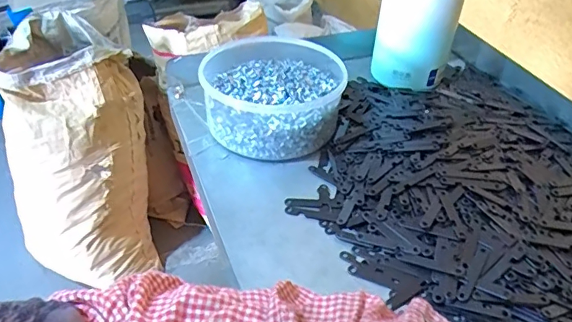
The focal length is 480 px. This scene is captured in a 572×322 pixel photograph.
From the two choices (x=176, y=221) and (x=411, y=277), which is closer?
(x=411, y=277)

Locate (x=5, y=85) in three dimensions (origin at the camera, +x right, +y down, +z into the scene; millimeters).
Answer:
(-617, -167, 1052)

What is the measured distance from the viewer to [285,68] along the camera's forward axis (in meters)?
0.54

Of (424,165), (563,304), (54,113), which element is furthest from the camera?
(54,113)

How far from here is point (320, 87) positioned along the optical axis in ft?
1.67

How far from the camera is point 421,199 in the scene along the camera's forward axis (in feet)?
1.36

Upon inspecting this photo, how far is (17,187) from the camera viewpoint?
1.21 m

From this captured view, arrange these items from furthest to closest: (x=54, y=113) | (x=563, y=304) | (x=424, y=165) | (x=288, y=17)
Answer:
(x=288, y=17), (x=54, y=113), (x=424, y=165), (x=563, y=304)

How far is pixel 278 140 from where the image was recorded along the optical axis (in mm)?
465

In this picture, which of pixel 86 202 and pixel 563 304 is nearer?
pixel 563 304

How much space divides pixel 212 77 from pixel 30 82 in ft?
2.37

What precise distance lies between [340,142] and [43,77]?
83.9cm

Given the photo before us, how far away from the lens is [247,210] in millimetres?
423

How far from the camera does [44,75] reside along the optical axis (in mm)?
1063

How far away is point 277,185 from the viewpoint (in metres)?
0.45

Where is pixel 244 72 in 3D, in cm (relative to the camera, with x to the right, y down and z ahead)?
(-4.6, -9.8, 53.1)

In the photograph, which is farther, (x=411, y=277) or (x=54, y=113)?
(x=54, y=113)

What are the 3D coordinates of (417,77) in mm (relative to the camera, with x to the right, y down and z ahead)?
(159, -102, 578)

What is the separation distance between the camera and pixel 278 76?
0.52m

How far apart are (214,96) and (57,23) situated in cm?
107.6

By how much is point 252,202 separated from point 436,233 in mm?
159

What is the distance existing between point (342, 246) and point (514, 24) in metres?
1.38

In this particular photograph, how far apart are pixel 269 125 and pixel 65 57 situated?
0.78 meters
